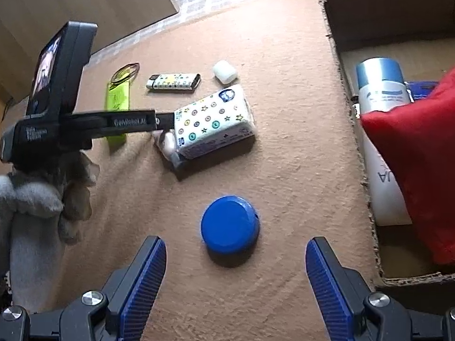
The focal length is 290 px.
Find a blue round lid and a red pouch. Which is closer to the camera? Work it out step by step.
Blue round lid: at (229, 225), depth ≈ 23.5 cm
Red pouch: at (450, 166), depth ≈ 13.5 cm
Compare the depths: 13.5 < 23.5
Answer: red pouch
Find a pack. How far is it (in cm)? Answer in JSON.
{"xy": [215, 128], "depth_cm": 26.5}
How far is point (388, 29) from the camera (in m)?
0.255
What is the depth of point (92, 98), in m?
0.439
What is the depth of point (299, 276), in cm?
20.8
